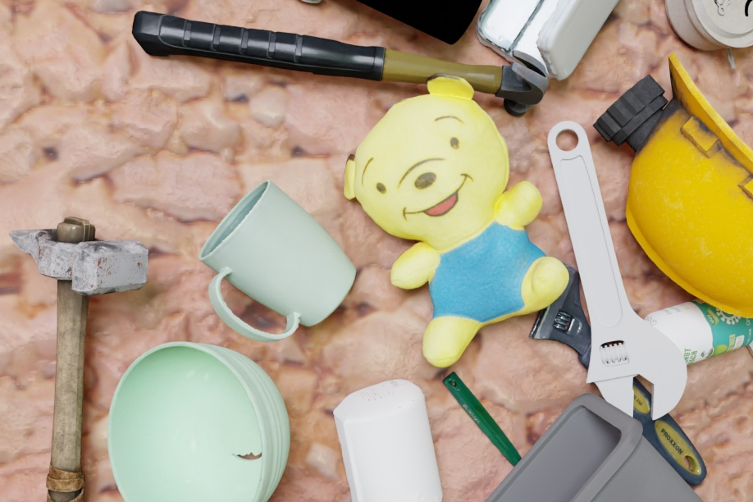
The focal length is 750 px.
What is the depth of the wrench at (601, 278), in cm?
67.1
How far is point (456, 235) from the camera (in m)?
0.59
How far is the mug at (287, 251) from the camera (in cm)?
59.4
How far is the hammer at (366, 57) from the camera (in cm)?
61.3
